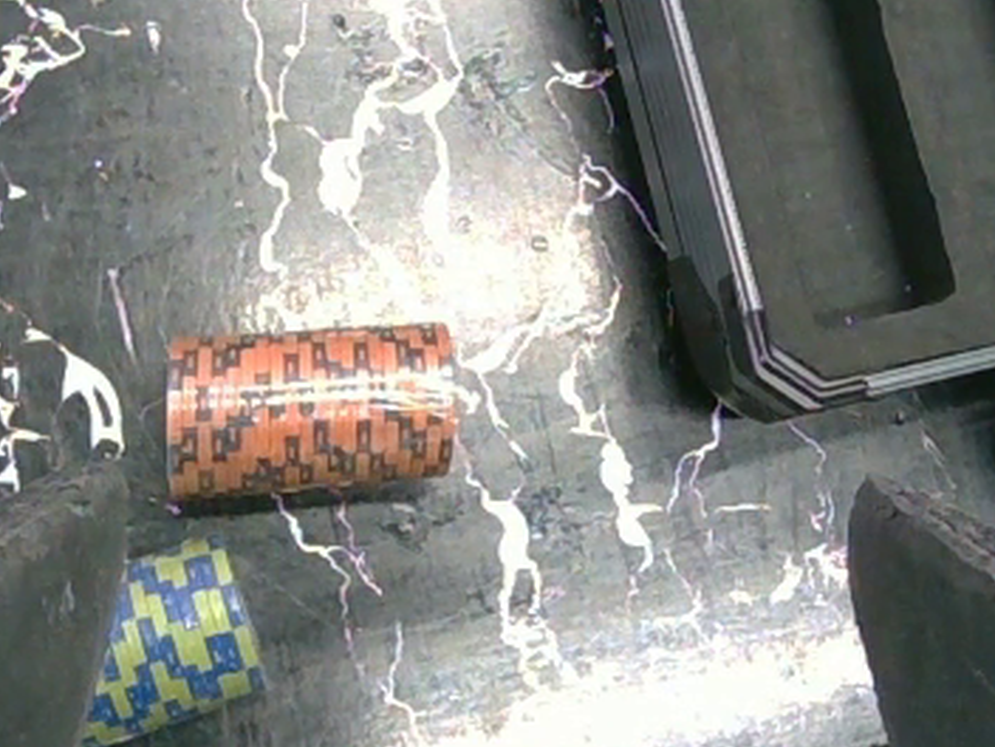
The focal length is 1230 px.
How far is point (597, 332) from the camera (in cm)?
34.3
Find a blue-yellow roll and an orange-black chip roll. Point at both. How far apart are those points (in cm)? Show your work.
Blue-yellow roll: at (173, 638), depth ≈ 27.3 cm
Orange-black chip roll: at (309, 411), depth ≈ 28.6 cm
Gap in the image plane ≈ 5.7 cm
Depth gap = 28.6 − 27.3 = 1.3 cm
Straight-line distance = √(gap in the image plane² + depth gap²) = √(5.7² + 1.3²) = 5.8 cm
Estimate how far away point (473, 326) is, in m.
0.337
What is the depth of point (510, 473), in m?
0.333
